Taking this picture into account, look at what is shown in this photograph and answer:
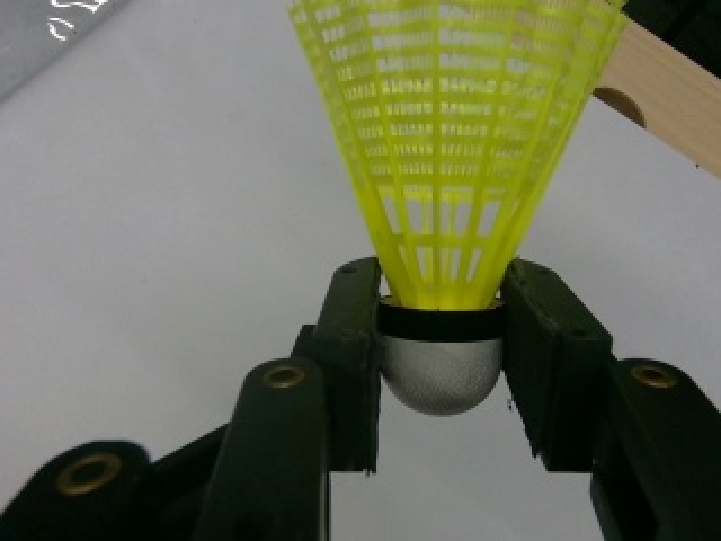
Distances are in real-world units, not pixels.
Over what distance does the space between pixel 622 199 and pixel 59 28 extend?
319 millimetres

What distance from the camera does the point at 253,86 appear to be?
0.886ft

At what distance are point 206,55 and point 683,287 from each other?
0.29 metres

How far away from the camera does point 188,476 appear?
62 millimetres

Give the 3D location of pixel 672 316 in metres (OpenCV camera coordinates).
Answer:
(0.169, 0.025, 0.251)

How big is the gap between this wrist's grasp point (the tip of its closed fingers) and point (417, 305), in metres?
0.03

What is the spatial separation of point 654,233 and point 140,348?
0.893 ft

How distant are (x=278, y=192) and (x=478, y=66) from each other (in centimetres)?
20.0

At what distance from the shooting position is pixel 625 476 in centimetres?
6.1

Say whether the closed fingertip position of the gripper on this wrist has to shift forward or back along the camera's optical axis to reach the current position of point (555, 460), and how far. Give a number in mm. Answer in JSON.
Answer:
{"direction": "back", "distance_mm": 41}

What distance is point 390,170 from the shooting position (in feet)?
0.24

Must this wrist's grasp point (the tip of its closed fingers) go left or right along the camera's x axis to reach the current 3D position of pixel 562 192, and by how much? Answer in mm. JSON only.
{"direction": "right", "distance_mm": 94}

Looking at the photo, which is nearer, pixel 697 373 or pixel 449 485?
pixel 449 485

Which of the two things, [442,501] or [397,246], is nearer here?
[397,246]

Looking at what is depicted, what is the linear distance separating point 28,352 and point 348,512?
158 millimetres

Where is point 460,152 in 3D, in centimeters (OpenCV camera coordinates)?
(1.4, -1.7, 6.8)

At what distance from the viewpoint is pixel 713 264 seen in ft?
0.85

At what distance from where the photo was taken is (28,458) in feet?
0.71

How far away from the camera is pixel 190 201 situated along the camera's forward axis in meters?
0.25

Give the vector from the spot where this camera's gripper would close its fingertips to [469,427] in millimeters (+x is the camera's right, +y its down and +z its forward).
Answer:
(34, 68, 118)

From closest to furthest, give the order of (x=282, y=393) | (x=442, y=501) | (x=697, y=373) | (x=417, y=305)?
(x=282, y=393)
(x=417, y=305)
(x=442, y=501)
(x=697, y=373)

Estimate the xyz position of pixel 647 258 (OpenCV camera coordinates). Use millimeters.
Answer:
(159, -7, 258)

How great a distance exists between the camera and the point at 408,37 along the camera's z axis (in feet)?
0.21

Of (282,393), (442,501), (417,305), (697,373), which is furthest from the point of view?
(697,373)

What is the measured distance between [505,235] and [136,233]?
0.21m

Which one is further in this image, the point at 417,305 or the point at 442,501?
the point at 442,501

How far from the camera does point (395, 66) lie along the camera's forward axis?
6.6cm
